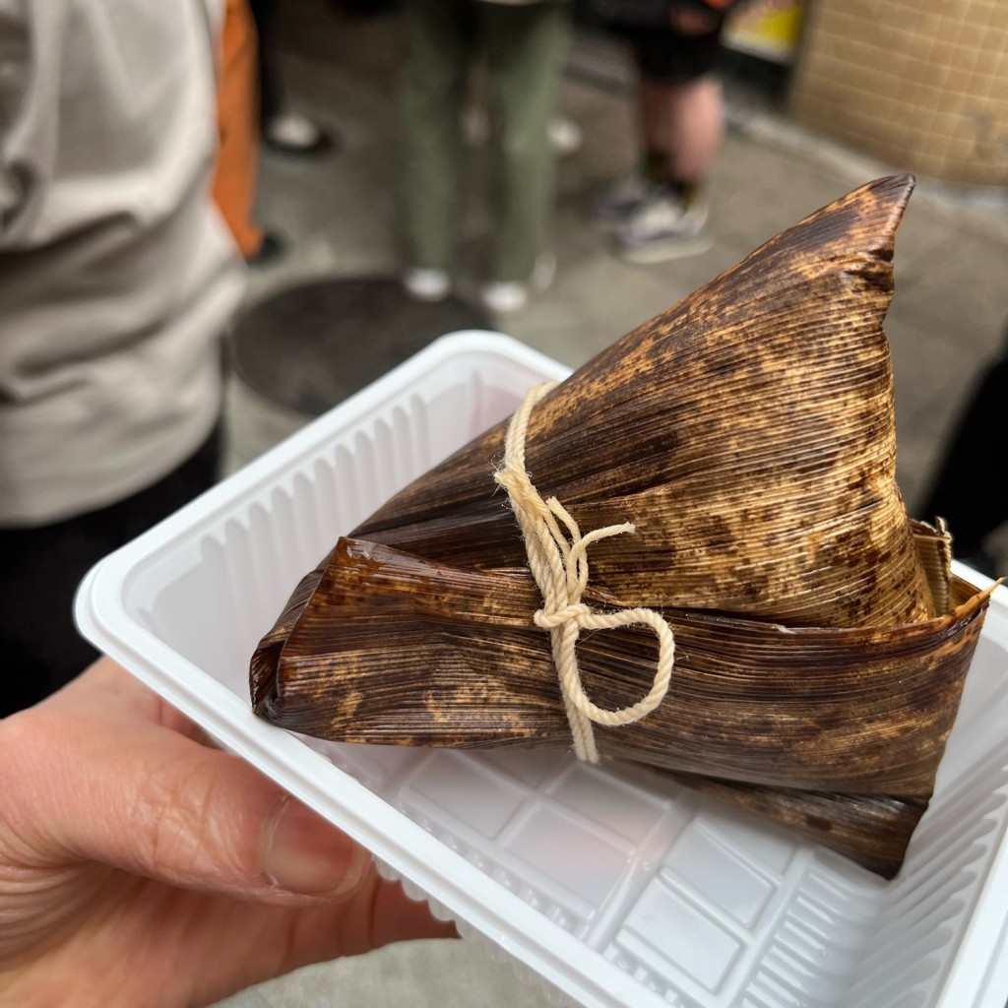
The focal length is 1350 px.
Between the gray sneaker near (665, 228) and the black shorts near (671, 52), what's the distance?
A: 31cm
B: 21cm
C: 45cm
D: 66cm

C

distance from camera to the gray sneaker near (665, 228)?
A: 1571cm
B: 327cm
C: 717cm

B

Work out how far the black shorts near (671, 52) is from the camera's viewpoint.
A: 152cm
B: 296cm

B

